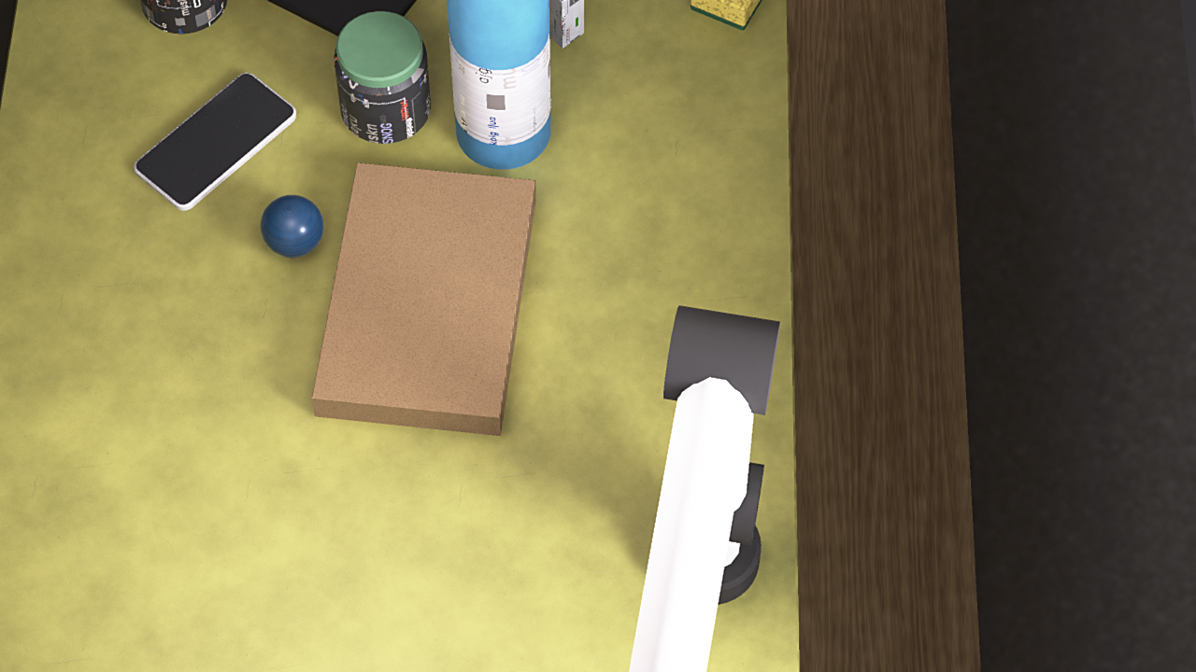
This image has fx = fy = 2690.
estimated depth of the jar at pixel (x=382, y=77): 240 centimeters.
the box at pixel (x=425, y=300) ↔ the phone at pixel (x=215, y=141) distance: 27 centimeters.
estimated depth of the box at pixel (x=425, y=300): 236 centimeters.
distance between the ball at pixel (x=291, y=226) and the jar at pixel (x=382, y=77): 16 centimeters.
